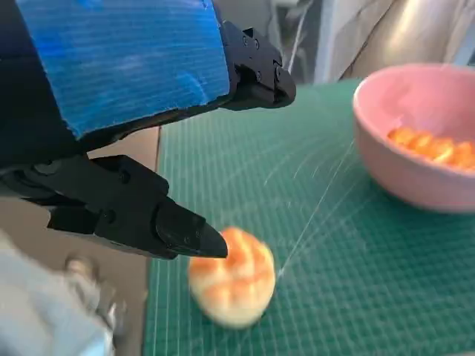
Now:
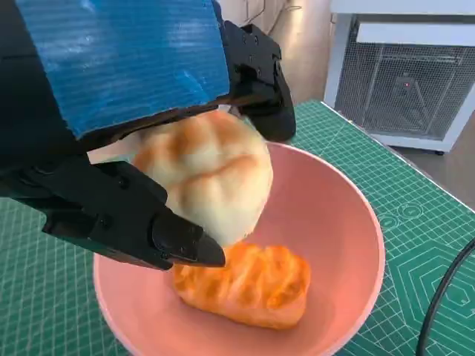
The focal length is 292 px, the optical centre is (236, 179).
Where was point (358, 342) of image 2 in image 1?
out of view
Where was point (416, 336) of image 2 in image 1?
out of view
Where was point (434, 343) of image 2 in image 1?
out of view
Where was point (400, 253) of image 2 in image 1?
out of view
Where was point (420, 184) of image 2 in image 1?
out of view
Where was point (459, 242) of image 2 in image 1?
out of view
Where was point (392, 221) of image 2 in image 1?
out of view
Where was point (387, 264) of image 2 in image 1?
out of view
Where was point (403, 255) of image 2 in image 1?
out of view
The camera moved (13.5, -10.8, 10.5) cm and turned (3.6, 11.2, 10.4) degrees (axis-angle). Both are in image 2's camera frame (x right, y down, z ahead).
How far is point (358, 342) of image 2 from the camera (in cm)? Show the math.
Match in image 1: out of view, so can't triangulate
Depth ≈ 23.2 cm
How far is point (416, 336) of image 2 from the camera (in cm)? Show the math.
Match in image 1: out of view, so can't triangulate
Depth ≈ 23.4 cm
